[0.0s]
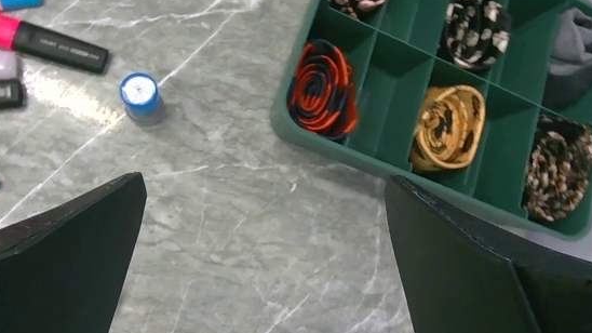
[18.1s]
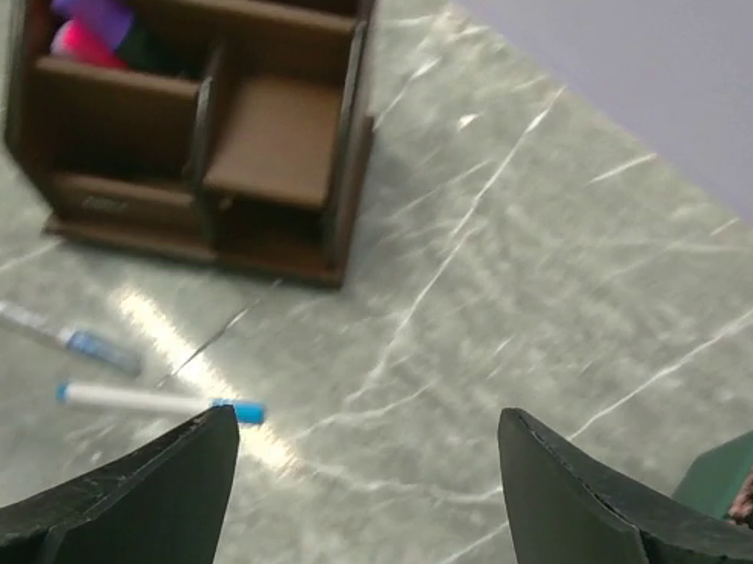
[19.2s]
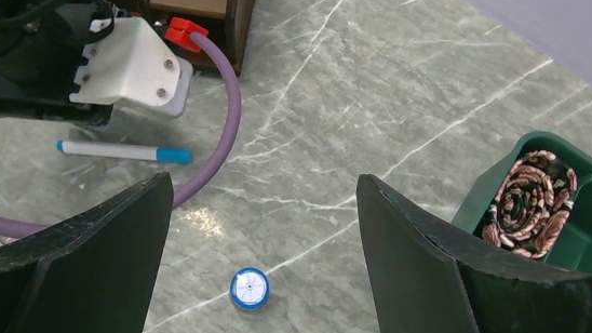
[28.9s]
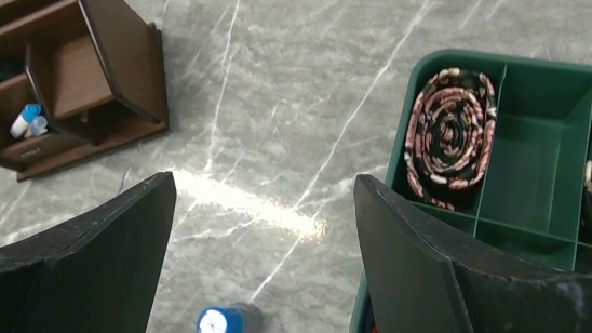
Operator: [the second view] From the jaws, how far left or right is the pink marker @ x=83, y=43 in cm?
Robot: It comes to 16.1cm left.
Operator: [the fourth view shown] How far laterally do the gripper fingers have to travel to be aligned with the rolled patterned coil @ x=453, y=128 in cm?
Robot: Roughly 14.9cm right for the rolled patterned coil @ x=453, y=128.
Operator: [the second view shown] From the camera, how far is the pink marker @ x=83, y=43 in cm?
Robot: About 32.4cm from the camera.
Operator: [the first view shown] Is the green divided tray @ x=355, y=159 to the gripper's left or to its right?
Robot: Right, judging by the image.
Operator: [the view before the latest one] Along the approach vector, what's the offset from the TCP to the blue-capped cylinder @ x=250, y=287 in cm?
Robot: About 2.5cm, forward only.
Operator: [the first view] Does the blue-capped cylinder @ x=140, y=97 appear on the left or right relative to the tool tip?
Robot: Left, I think.
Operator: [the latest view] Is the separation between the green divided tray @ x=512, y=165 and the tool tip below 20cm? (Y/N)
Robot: N
